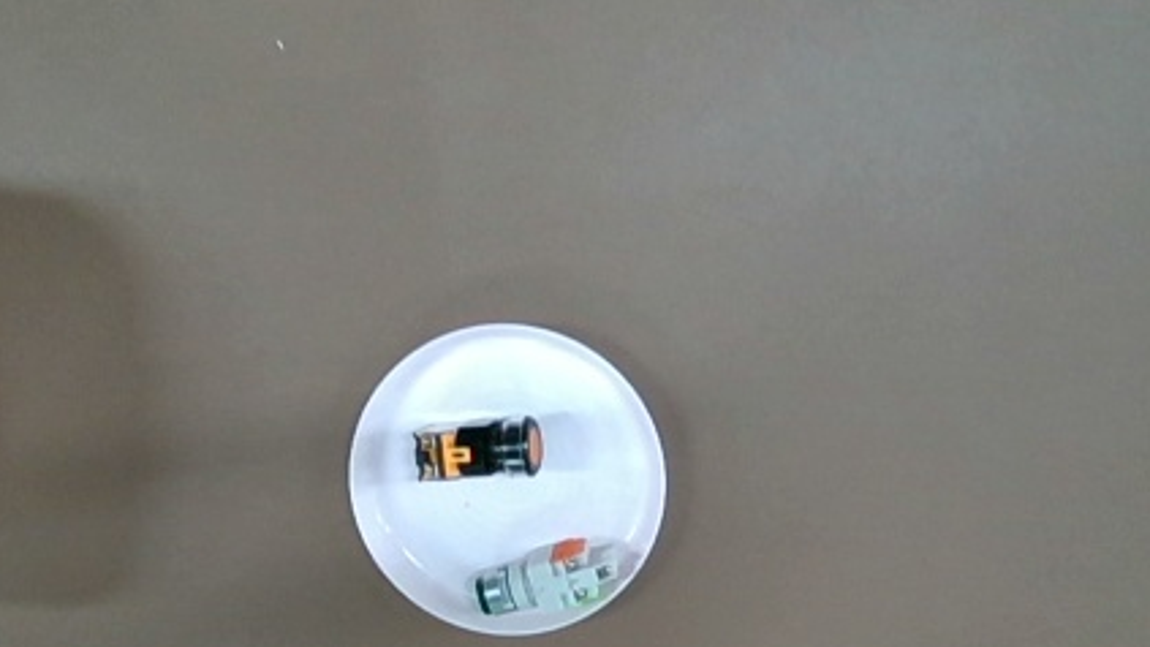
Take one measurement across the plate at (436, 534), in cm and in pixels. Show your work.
Real size ≈ 18.4 cm
Edges: (398, 589), (616, 372)
Size in pixels = √((616 - 398)² + (589 - 372)²) = 308 px
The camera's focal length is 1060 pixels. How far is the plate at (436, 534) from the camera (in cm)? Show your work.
Distance = focal length × real size / size in pixels = 1060 × 18.4 / 308 = 63.3 cm
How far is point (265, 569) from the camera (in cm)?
64.7
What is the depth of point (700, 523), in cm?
62.6
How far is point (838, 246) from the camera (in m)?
0.594
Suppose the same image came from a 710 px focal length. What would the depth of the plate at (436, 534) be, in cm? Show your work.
Distance = focal length × real size / size in pixels = 710 × 18.4 / 308 = 42.4 cm
